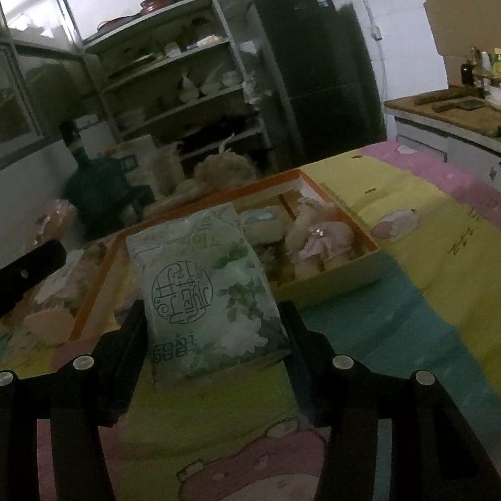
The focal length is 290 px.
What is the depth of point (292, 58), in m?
1.55
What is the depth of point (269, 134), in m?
2.07
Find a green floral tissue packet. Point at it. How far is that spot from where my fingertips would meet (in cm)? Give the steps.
Where the fingertips would meet: at (219, 310), depth ≈ 12.9 cm
Green floral tissue packet: at (208, 286), depth ≈ 11.0 cm
Ahead = object depth - fingertip depth = 11.0 - 12.9 = -1.9 cm
Right of the fingertips ≈ -0.4 cm
Down from the fingertips ≈ -1.5 cm
Straight-line distance = √(ahead² + right² + down²) = √((-1.9)² + (-0.4)² + (-1.5)²) = 2.5 cm
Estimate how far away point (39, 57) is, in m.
1.25
